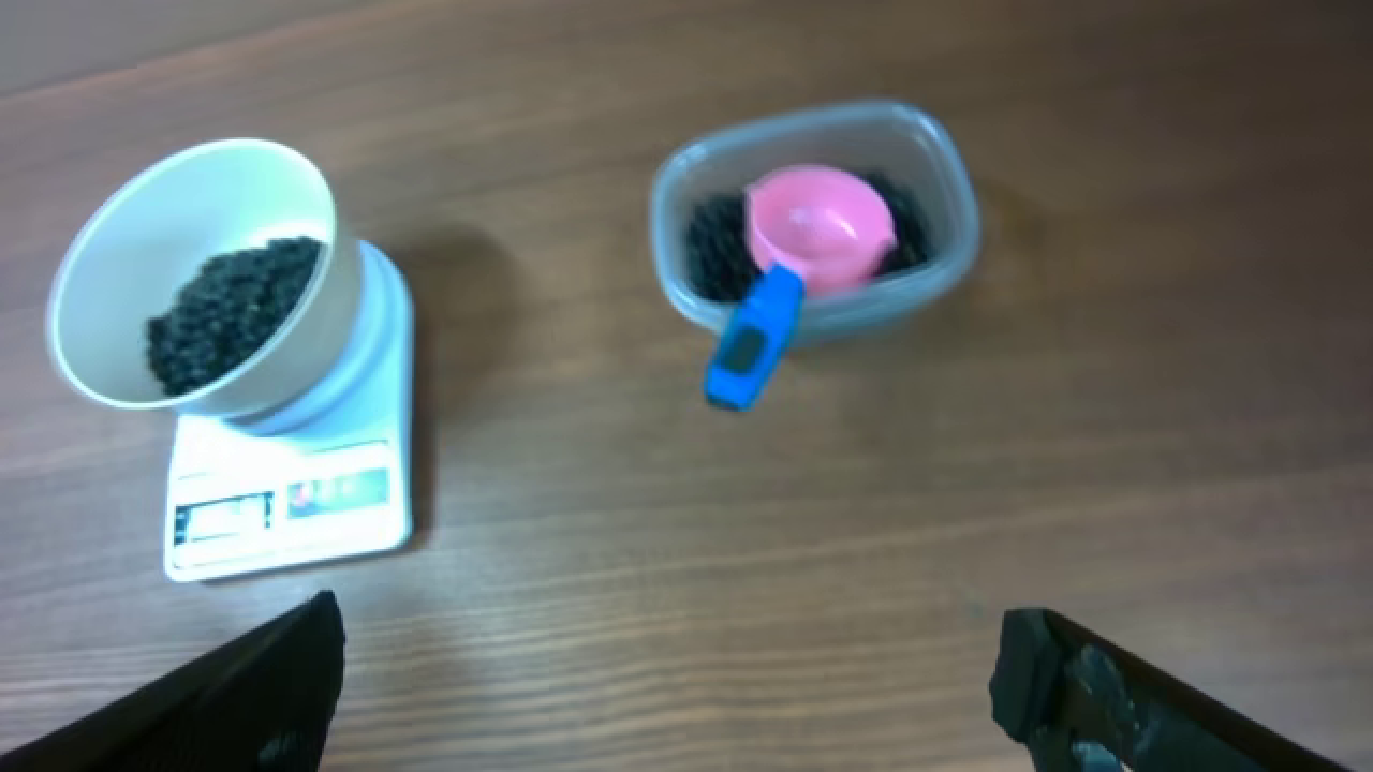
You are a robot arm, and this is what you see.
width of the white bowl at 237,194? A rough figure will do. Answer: About 7 inches, judging by the image.
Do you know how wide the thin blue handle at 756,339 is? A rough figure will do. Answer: The thin blue handle at 756,339: about 1 inch.
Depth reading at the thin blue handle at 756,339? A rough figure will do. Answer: 12 inches from the camera.
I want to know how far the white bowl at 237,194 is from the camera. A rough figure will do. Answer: It's about 17 inches away.
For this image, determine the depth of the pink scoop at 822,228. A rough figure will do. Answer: 15 inches from the camera.
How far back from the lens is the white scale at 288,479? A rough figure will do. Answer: Roughly 16 inches from the viewpoint.
